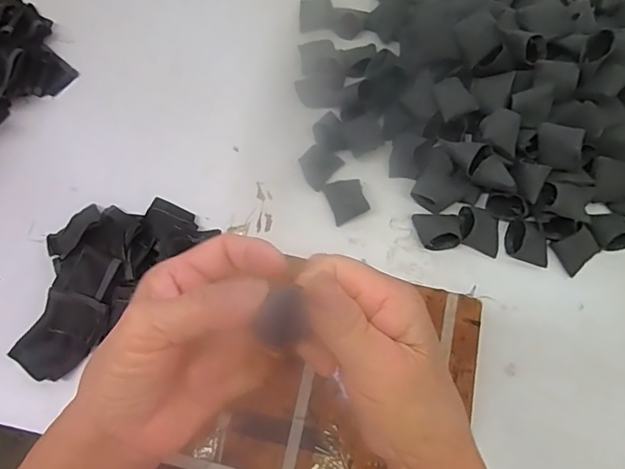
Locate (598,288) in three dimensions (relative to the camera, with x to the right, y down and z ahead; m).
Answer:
(0.258, 0.049, 0.447)

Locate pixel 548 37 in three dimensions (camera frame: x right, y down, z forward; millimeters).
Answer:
(218, -182, 454)

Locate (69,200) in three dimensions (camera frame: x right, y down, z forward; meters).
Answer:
(-0.234, -0.033, 0.440)

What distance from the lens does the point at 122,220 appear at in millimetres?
414

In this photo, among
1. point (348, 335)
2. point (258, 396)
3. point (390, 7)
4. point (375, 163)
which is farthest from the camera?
point (390, 7)

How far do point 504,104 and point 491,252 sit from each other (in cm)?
14.1

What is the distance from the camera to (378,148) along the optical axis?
474mm

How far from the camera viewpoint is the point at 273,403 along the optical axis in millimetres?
381

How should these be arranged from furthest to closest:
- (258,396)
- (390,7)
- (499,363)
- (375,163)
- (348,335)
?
(390,7)
(375,163)
(499,363)
(258,396)
(348,335)

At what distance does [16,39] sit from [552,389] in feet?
1.976

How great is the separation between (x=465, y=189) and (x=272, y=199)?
0.181 meters

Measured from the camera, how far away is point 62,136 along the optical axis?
1.525 ft

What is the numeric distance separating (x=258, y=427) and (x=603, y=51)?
0.441 m

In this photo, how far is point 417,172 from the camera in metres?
0.458

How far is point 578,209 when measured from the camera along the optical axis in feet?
1.416

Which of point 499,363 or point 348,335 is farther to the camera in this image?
point 499,363

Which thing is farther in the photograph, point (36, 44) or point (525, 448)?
point (36, 44)

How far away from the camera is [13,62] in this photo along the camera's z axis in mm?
446

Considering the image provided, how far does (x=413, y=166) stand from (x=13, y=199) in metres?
0.388

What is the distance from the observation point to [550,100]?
0.450m

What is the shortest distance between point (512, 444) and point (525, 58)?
34.0cm

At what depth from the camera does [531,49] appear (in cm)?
45.1
